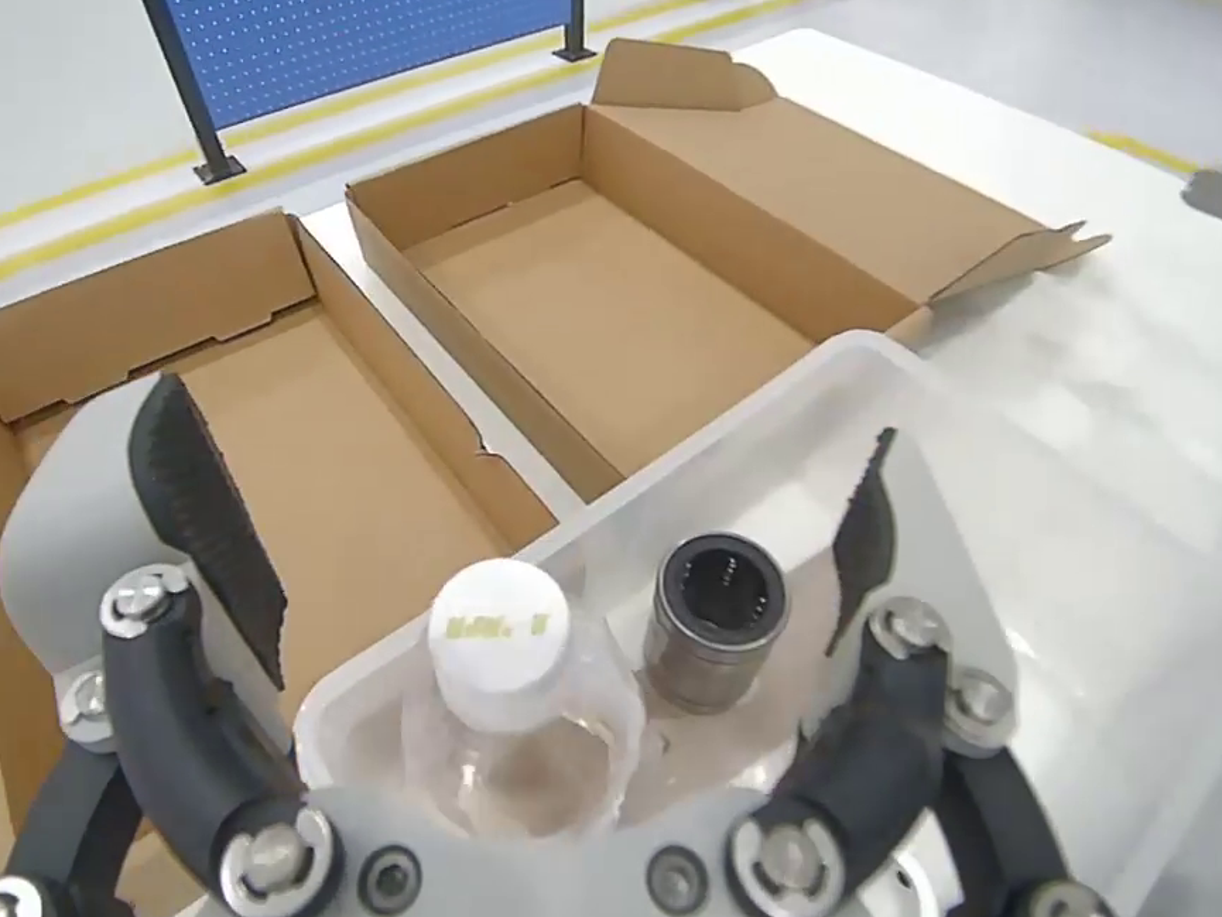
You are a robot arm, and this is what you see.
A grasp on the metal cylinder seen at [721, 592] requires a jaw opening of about 47 millimeters.
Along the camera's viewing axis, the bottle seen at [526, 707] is 130 millimeters out.
